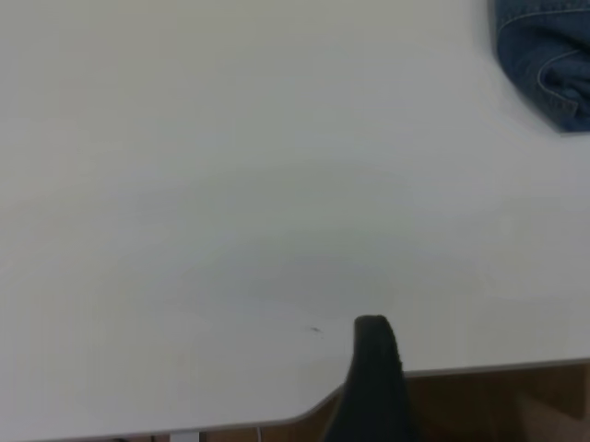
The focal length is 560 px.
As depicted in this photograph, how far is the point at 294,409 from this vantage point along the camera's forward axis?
0.366 m

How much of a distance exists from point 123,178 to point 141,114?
60mm

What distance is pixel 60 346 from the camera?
1.305 ft

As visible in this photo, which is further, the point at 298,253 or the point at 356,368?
the point at 298,253

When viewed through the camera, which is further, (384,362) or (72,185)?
(72,185)

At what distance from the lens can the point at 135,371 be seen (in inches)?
15.18

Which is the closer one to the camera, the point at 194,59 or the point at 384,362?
the point at 384,362

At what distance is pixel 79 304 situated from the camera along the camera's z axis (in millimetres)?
412

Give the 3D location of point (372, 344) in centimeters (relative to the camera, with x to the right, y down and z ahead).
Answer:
(1.4, 2.3, 11.0)

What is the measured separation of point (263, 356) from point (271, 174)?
144 millimetres

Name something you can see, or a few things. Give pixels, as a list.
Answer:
- pants (548, 60)

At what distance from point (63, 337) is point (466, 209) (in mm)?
308

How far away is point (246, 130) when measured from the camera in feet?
1.526

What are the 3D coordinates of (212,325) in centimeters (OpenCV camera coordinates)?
(-6.3, 6.9, 39.9)

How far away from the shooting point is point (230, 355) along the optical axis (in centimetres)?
38.8

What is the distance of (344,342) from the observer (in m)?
0.393

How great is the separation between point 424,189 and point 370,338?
338 millimetres

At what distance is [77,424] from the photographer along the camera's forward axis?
1.221ft
